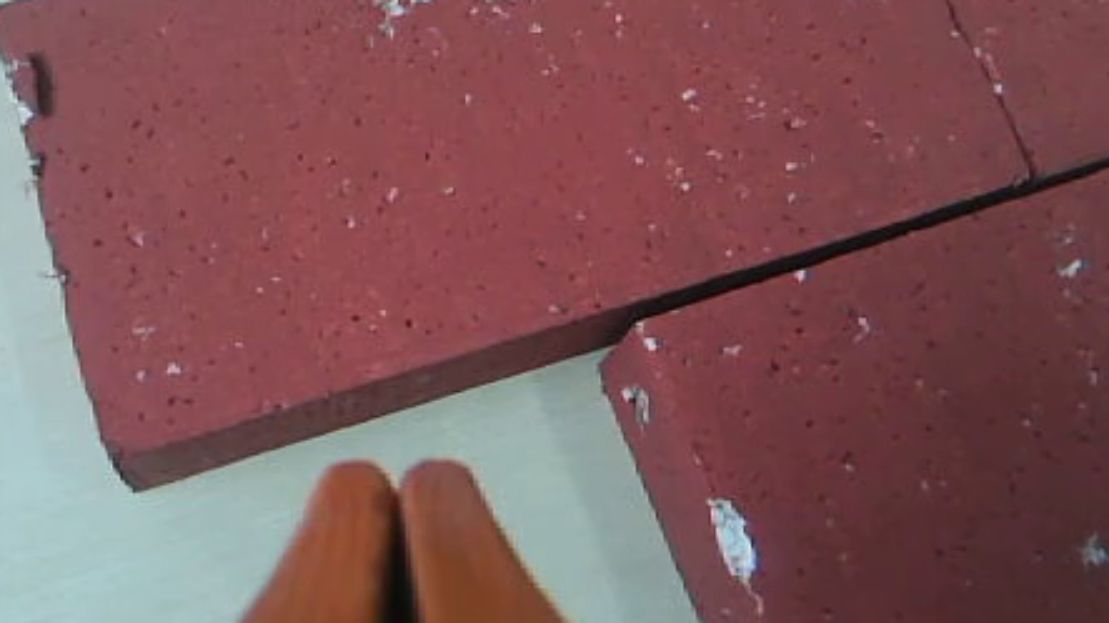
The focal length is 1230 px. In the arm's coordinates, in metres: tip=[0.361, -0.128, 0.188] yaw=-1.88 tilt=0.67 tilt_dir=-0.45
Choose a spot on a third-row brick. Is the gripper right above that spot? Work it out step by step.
Third-row brick: at (950, 489)
Spot straight below the gripper: (309, 589)
Gap right in the image ≈ 0.143 m
Gap up in the image ≈ 0.023 m
Image right, in the arm's axes = (cos(yaw), sin(yaw)) = (cos(-1.88), sin(-1.88)) = (-0.304, -0.953)
Image up, in the arm's axes = (-sin(yaw), cos(yaw)) = (0.953, -0.304)
Move = gap right · image right + gap up · image up = 0.143 · (-0.304, -0.953) + 0.023 · (0.953, -0.304) = (-0.022, -0.143) m
New position = tip + move = (0.361, -0.128) + (-0.022, -0.143) = (0.339, -0.271) m
Length of the move = √((-0.022)² + (-0.143)²) = 0.145 m
Lined up (within 0.02 m)? 0.145 ≥ 0.02, so no
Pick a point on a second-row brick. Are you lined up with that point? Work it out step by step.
Second-row brick: at (486, 138)
Spot straight below the gripper: (309, 589)
Gap right in the image ≈ 0.042 m
Gap up in the image ≈ 0.106 m
Image right, in the arm's axes = (cos(yaw), sin(yaw)) = (cos(-1.88), sin(-1.88)) = (-0.304, -0.953)
Image up, in the arm's axes = (-sin(yaw), cos(yaw)) = (0.953, -0.304)
Move = gap right · image right + gap up · image up = 0.042 · (-0.304, -0.953) + 0.106 · (0.953, -0.304) = (0.088, -0.072) m
New position = tip + move = (0.361, -0.128) + (0.088, -0.072) = (0.449, -0.200) m
Length of the move = √(0.088² + (-0.072)²) = 0.114 m
Lined up (within 0.02 m)? 0.114 ≥ 0.02, so no
